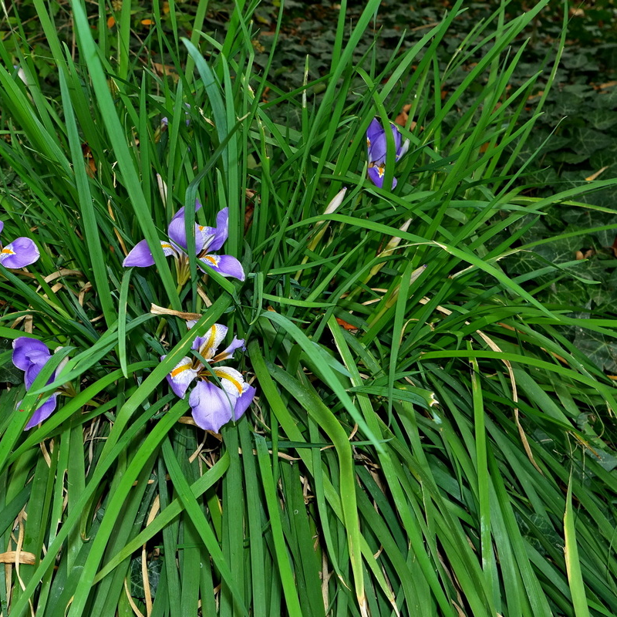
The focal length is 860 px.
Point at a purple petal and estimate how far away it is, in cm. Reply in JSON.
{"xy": [210, 406], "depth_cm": 52.7}
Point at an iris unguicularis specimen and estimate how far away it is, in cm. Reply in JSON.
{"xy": [201, 249], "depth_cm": 55.0}
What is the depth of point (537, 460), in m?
0.58
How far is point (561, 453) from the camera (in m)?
0.59
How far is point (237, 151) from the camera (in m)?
0.55
